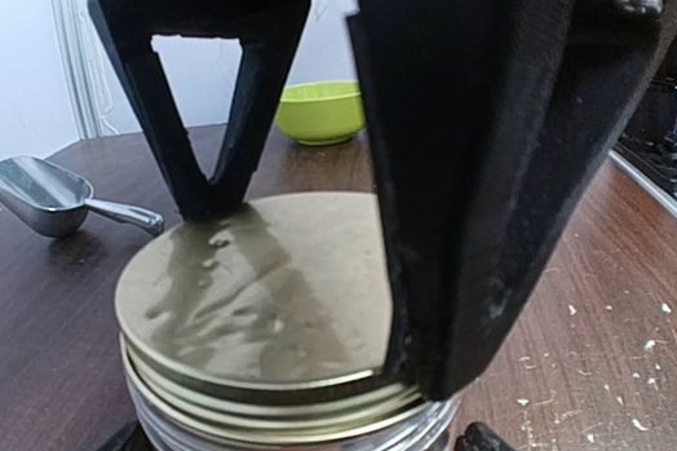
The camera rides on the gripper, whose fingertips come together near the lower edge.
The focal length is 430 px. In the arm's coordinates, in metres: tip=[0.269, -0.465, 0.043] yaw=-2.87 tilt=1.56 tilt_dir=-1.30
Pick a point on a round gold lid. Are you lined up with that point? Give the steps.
Round gold lid: at (261, 301)
Spot straight below the gripper: (304, 450)
Error right in the image ~ -0.003 m
Error up in the image ~ 0.002 m
Image right, in the arm's axes = (cos(yaw), sin(yaw)) = (cos(-2.87), sin(-2.87)) = (-0.963, -0.268)
Image up, in the arm's axes = (-sin(yaw), cos(yaw)) = (0.268, -0.963)
Move = error right * image right + error up * image up = -0.003 * (-0.963, -0.268) + 0.002 * (0.268, -0.963) = (0.003, -0.001) m
Goal = tip + move = (0.269, -0.465) + (0.003, -0.001) = (0.272, -0.466) m
Length of the move = sqrt(0.003**2 + (-0.001)**2) = 0.003 m
Lined up (within 0.02 m)? 0.003 < 0.02, so yes
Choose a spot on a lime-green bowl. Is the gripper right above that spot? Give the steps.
Lime-green bowl: at (319, 114)
Spot straight below the gripper: (304, 450)
Error right in the image ~ 0.016 m
Error up in the image ~ 0.345 m
Image right, in the arm's axes = (cos(yaw), sin(yaw)) = (cos(-2.87), sin(-2.87)) = (-0.963, -0.268)
Image up, in the arm's axes = (-sin(yaw), cos(yaw)) = (0.268, -0.963)
Move = error right * image right + error up * image up = 0.016 * (-0.963, -0.268) + 0.345 * (0.268, -0.963) = (0.077, -0.337) m
Goal = tip + move = (0.269, -0.465) + (0.077, -0.337) = (0.346, -0.802) m
Length of the move = sqrt(0.077**2 + (-0.337)**2) = 0.346 m
Lined up (within 0.02 m)? 0.346 >= 0.02, so no
